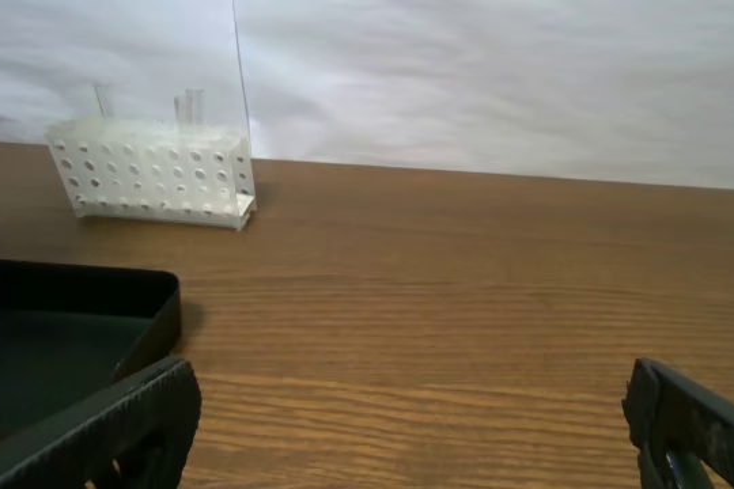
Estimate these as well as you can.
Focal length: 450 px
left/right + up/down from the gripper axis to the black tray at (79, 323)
left 26 centimetres / down 14 centimetres

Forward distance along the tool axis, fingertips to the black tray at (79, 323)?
approx. 19 centimetres

